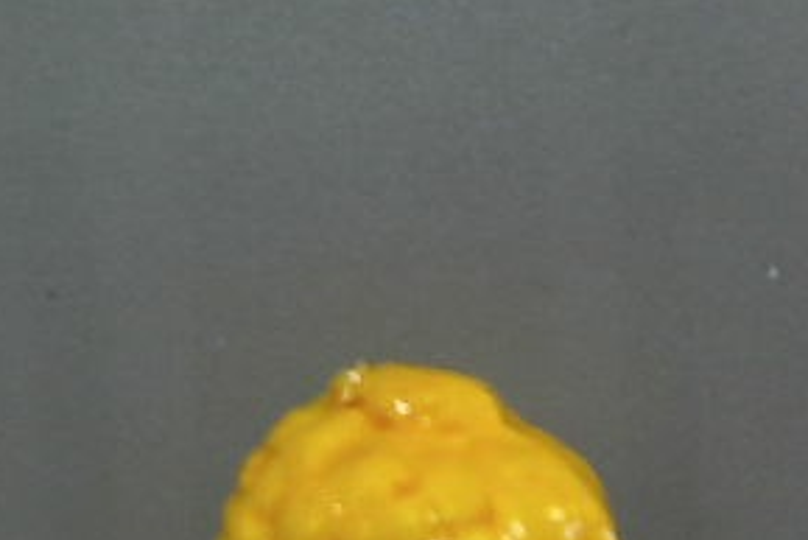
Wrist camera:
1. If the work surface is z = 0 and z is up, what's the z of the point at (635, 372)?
Measured up from the work surface, the point at (635, 372) is at 0.0 cm.
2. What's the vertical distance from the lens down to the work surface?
The lens's height over the work surface is 16.5 cm.
